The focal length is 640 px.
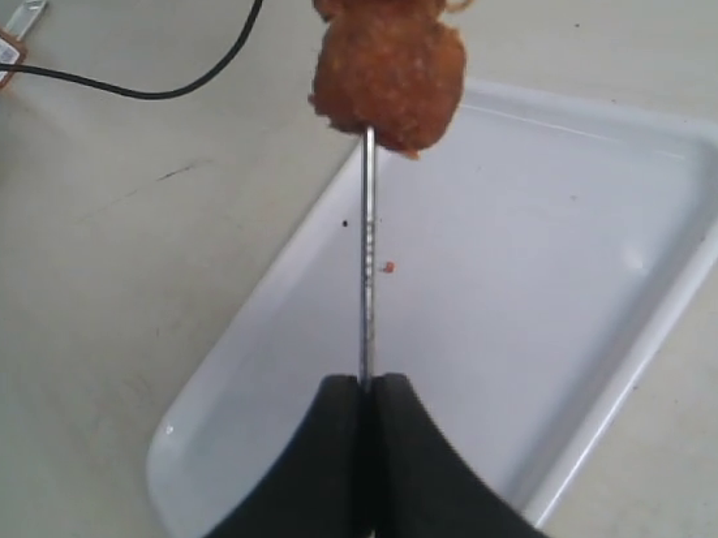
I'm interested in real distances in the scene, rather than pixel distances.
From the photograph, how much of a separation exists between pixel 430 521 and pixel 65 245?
1.801ft

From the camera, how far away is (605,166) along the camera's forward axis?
0.836 feet

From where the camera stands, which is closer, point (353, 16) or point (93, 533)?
point (353, 16)

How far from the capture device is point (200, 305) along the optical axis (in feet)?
1.27

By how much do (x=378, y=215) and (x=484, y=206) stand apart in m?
0.06

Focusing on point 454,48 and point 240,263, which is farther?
point 240,263

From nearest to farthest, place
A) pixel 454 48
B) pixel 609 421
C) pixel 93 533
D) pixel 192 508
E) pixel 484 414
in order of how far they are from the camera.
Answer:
1. pixel 454 48
2. pixel 609 421
3. pixel 484 414
4. pixel 192 508
5. pixel 93 533

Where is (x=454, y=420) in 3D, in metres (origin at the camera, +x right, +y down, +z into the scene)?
(0.036, 0.057, 0.244)

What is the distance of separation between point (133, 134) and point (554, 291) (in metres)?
0.45

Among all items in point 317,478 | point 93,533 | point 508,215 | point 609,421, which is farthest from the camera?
point 93,533

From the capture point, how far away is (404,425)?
0.10 metres

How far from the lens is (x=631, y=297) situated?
0.22m

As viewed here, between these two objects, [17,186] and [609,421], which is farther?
[17,186]

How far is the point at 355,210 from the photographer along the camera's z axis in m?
0.34

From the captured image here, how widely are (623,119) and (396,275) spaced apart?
0.12 meters

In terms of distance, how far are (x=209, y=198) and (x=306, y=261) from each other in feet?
0.44

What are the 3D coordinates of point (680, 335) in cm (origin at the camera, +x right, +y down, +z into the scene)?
(10.4, 2.1, 21.0)

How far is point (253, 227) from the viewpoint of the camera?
391 mm

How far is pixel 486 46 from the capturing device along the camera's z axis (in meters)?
0.34

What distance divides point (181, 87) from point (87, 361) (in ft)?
0.84

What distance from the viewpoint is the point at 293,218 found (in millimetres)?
370

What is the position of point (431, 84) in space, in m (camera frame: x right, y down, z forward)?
(0.012, -0.029, 0.101)

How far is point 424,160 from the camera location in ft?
1.05
